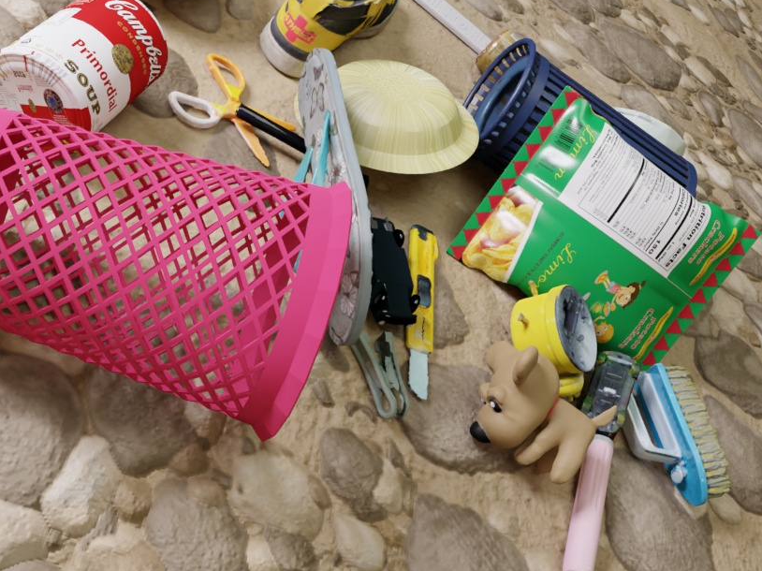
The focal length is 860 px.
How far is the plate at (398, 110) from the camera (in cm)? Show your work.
Edge pixels: (348, 120), (474, 120)
Actual span parallel to the image plane ≈ 12.3 cm
Apparent span = 474 - 348 = 126 px
Distance = focal length * actual span / apparent span = 860 * 12.3 / 126 = 84.0 cm
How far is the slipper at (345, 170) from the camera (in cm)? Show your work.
Edge pixels: (315, 48), (357, 339)
Actual span parallel to the image plane ≈ 24.3 cm
Apparent span = sqrt((357 - 315)^2 + (339 - 48)^2) = 294 px
Distance = focal length * actual span / apparent span = 860 * 24.3 / 294 = 71.1 cm
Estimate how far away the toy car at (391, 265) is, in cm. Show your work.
Edge pixels: (386, 218), (383, 324)
Actual span parallel to the image plane ≈ 9.3 cm
Apparent span = sqrt((386 - 383)^2 + (324 - 218)^2) = 106 px
Distance = focal length * actual span / apparent span = 860 * 9.3 / 106 = 75.5 cm
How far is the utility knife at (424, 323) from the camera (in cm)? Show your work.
Edge pixels: (423, 226), (418, 398)
Actual span parallel to the image plane ≈ 15.5 cm
Apparent span = sqrt((423 - 418)^2 + (398 - 226)^2) = 172 px
Distance = focal length * actual span / apparent span = 860 * 15.5 / 172 = 77.5 cm
